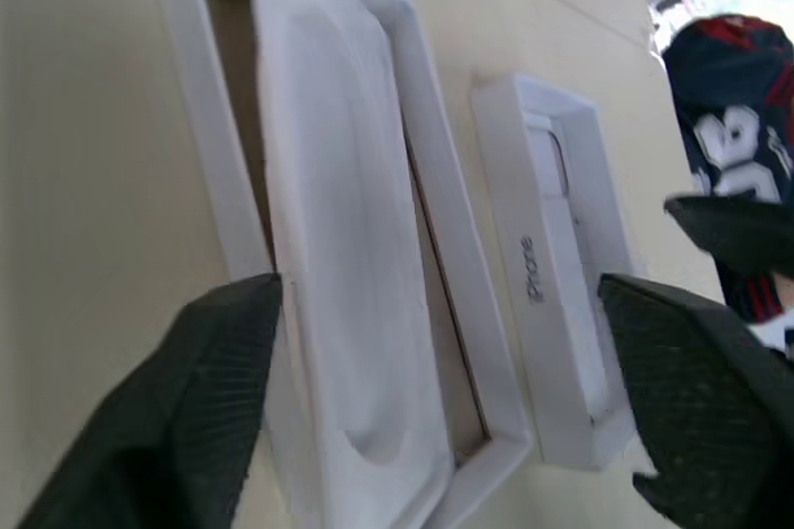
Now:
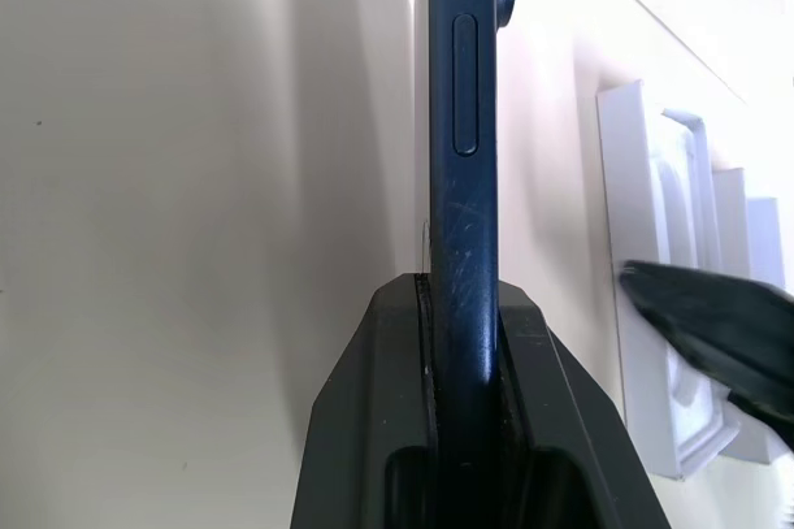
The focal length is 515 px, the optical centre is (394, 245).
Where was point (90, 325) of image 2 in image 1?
out of view
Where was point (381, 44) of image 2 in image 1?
out of view
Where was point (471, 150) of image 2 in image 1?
moved
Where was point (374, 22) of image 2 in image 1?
out of view
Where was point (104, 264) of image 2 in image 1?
out of view
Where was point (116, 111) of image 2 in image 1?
out of view
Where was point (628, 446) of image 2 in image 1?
on the gripper
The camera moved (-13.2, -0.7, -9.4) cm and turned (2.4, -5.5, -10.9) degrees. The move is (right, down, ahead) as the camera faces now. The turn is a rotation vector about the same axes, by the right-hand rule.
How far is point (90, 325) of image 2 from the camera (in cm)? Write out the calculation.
In image 1: out of view, so can't triangulate
Depth ≈ 9.4 cm
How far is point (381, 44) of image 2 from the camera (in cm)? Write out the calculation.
In image 1: out of view, so can't triangulate
Depth ≈ 14.8 cm
